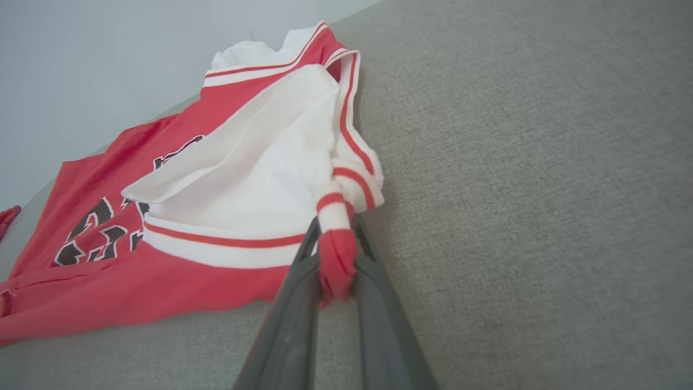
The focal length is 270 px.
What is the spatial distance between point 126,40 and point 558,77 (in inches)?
26.69

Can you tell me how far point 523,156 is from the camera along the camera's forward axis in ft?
0.42

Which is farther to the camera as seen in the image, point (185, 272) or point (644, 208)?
point (185, 272)

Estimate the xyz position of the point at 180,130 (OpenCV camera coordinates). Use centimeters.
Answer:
(-15.6, -7.8, 24.3)

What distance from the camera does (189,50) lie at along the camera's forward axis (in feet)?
1.64

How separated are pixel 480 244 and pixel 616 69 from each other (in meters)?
0.12

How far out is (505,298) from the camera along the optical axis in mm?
105

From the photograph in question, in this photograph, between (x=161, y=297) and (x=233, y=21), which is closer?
(x=161, y=297)

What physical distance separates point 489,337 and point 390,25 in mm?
270

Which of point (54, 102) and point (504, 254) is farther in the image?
point (54, 102)

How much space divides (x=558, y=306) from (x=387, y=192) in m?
0.09

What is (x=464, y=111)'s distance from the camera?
6.07 inches

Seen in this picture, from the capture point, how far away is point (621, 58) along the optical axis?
13.6 cm

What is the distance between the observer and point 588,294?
0.315ft

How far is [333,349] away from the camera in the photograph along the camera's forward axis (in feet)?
0.39

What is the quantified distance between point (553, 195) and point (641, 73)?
8.9 cm

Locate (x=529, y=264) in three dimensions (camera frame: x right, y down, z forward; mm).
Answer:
(74, 20, 107)

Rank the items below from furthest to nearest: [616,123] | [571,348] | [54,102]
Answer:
1. [54,102]
2. [616,123]
3. [571,348]

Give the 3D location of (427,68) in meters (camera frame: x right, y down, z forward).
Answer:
(0.056, -0.104, 0.186)

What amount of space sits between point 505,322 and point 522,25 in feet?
0.65

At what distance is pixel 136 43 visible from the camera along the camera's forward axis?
48.1 cm

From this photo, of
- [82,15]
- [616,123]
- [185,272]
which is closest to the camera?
[616,123]

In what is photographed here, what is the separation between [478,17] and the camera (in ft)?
0.66
